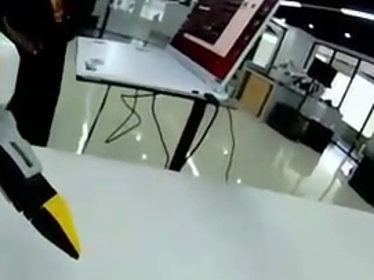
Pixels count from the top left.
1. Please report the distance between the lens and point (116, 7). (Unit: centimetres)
490.8 cm
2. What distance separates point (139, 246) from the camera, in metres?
0.323 m
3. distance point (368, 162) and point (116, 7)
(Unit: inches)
194.1 in
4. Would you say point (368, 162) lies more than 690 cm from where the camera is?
no
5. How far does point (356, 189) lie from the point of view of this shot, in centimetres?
391.0 cm
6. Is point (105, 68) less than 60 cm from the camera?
yes
